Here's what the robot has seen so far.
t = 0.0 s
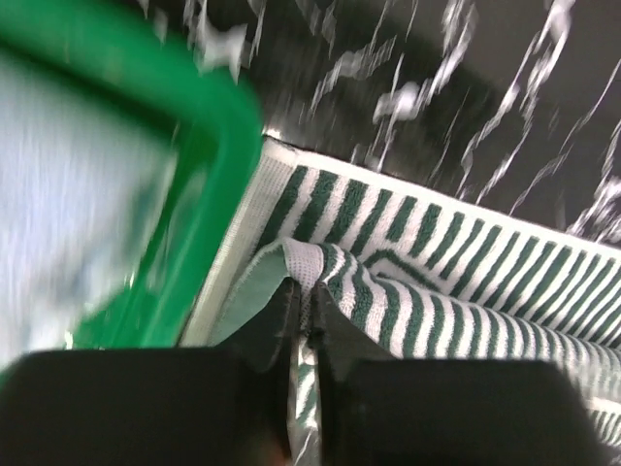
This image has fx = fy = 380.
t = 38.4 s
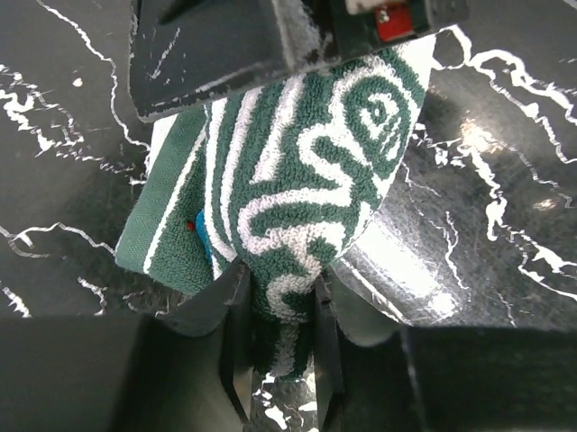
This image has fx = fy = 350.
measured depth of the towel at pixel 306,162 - 11.3 cm.
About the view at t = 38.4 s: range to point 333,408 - 7.3 cm.
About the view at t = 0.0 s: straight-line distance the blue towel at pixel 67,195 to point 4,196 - 1.3 cm.
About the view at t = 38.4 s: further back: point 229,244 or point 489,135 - Point 489,135.
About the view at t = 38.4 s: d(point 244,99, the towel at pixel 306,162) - 3.5 cm.
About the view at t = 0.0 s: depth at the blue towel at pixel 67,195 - 10.0 cm.
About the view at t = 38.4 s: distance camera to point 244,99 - 12.6 cm.
